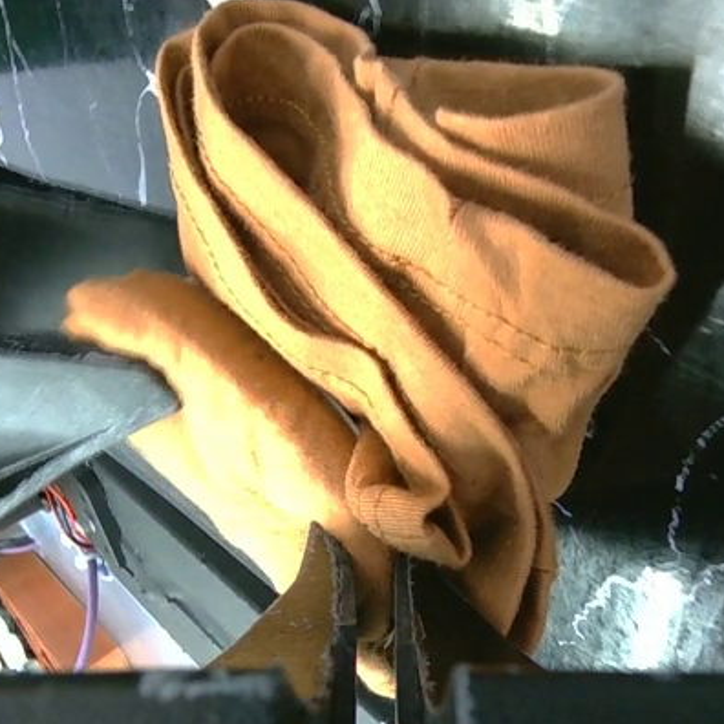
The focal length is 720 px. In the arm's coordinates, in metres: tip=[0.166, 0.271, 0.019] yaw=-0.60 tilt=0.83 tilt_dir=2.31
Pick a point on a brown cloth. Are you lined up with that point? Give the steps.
Brown cloth: pixel (415, 253)
Going straight down, the gripper lands at: (419, 509)
Gap right in the image ≈ 0.016 m
Gap up in the image ≈ 0.071 m
Image right, in the arm's axes = (cos(yaw), sin(yaw)) = (cos(-0.60), sin(-0.60)) = (0.825, -0.565)
Image up, in the arm's axes = (-sin(yaw), cos(yaw)) = (0.565, 0.825)
Move = gap right · image right + gap up · image up = 0.016 · (0.825, -0.565) + 0.071 · (0.565, 0.825) = (0.053, 0.050) m
Goal = tip + move = (0.166, 0.271) + (0.053, 0.050) = (0.219, 0.321) m
Distance to move = √(0.053² + 0.050²) = 0.073 m
Lined up (within 0.02 m)? 0.073 ≥ 0.02, so no
